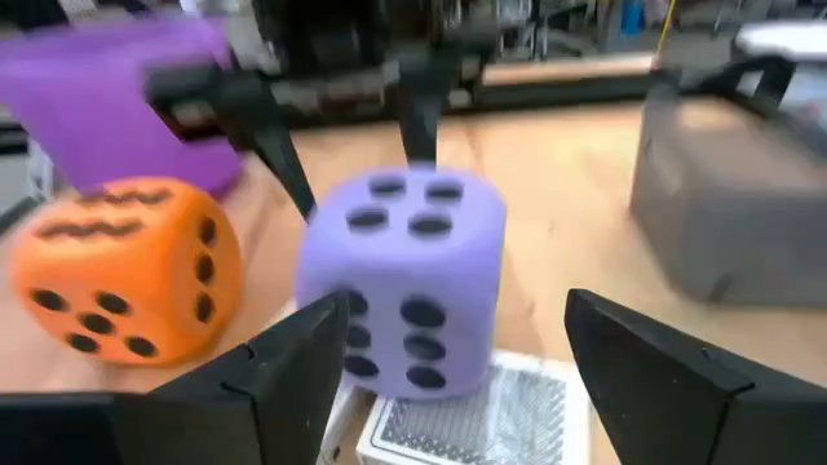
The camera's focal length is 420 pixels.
To grasp the orange die, the jaws have to slide left.
The forward distance from the fingertips along the gripper's axis to the orange die is 8.1 cm.
